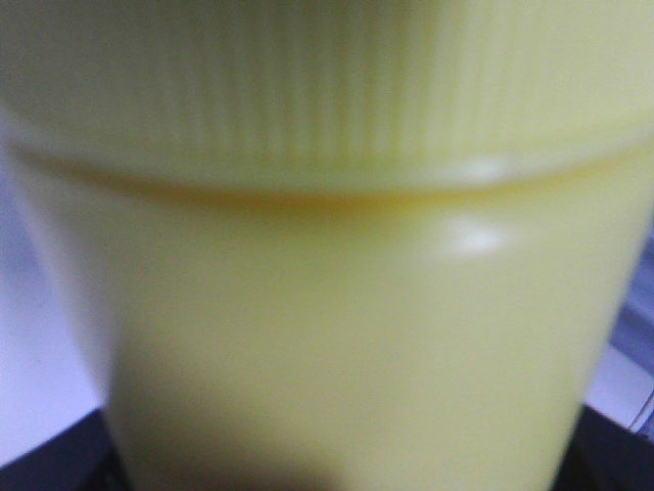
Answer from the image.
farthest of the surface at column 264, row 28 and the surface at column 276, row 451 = the surface at column 264, row 28
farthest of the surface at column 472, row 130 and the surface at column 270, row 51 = the surface at column 472, row 130
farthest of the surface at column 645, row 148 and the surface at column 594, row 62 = the surface at column 645, row 148
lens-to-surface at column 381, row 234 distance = 7 centimetres
